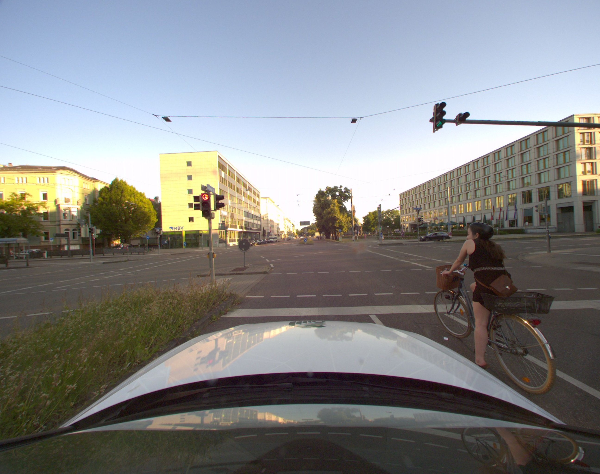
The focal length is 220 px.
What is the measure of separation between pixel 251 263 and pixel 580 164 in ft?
217

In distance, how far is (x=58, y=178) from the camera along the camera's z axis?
44290 millimetres

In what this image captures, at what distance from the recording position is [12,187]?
1676 inches

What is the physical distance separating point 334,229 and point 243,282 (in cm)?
5593

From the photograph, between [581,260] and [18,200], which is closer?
[581,260]

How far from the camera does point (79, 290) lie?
28.3 feet

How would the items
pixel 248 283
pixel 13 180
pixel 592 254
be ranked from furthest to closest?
pixel 13 180 > pixel 592 254 > pixel 248 283

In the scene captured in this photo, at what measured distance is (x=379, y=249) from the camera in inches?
829

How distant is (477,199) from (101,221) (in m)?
96.2

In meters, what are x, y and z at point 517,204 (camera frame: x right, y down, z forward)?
(47.59, -6.79, 50.10)

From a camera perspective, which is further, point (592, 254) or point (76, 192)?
point (76, 192)

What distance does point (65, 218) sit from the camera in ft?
163

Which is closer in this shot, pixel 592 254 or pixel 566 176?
pixel 592 254

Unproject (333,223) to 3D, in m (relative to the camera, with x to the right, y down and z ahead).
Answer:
(8.01, -3.28, 61.83)

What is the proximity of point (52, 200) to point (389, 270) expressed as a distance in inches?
2499

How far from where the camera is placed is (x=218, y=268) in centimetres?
1156

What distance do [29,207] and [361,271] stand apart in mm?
58556

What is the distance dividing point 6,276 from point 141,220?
40.2 m

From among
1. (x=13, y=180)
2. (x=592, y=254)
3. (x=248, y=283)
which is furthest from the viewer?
(x=13, y=180)

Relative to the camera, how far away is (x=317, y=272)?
9984 mm

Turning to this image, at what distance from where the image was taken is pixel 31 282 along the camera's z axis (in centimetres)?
1155

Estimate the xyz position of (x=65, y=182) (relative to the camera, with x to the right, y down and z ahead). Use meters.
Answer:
(-48.00, -10.58, 45.07)

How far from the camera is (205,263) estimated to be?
16.0m
